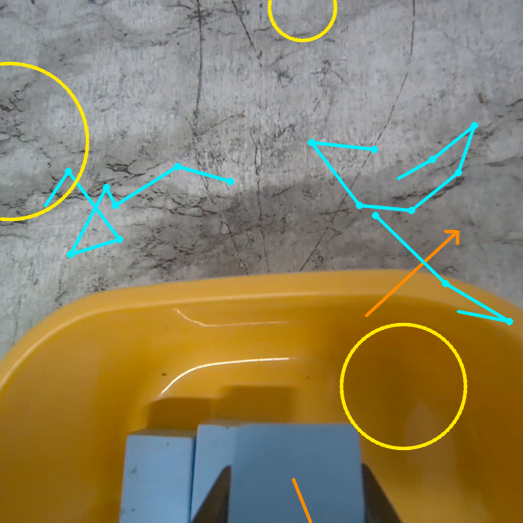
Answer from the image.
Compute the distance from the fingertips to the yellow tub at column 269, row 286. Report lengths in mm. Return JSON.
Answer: {"value_mm": 54}
